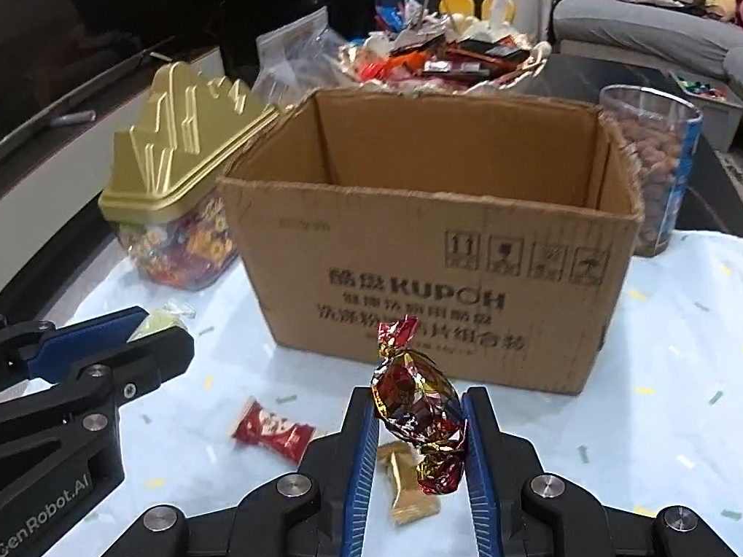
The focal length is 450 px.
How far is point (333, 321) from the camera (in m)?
0.296
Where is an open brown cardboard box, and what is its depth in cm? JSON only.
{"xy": [434, 252], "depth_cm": 23.2}
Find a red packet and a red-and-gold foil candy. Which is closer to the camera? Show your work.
Red packet: pixel (270, 429), depth ≈ 26.9 cm
Red-and-gold foil candy: pixel (416, 405), depth ≈ 10.2 cm
Comparison: 10.2 < 26.9
Closer: red-and-gold foil candy
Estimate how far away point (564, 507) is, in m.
0.067
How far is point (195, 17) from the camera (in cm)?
148.1
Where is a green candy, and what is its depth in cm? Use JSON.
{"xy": [157, 323], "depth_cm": 15.3}
